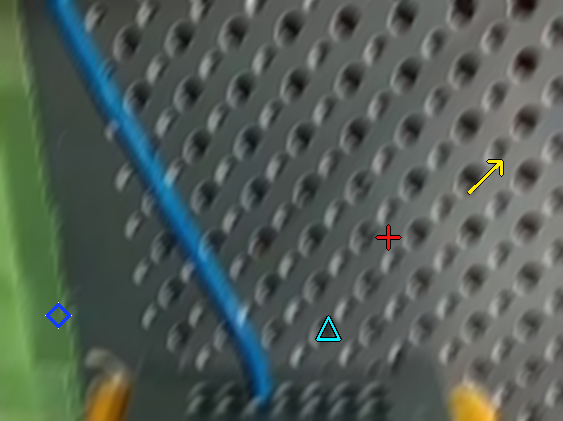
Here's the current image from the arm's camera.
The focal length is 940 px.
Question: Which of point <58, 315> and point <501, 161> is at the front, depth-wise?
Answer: point <501, 161>

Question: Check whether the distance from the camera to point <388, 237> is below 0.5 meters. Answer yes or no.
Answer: Yes.

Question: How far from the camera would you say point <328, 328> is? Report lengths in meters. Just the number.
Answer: 0.379

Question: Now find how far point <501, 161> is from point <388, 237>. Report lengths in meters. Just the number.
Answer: 0.050

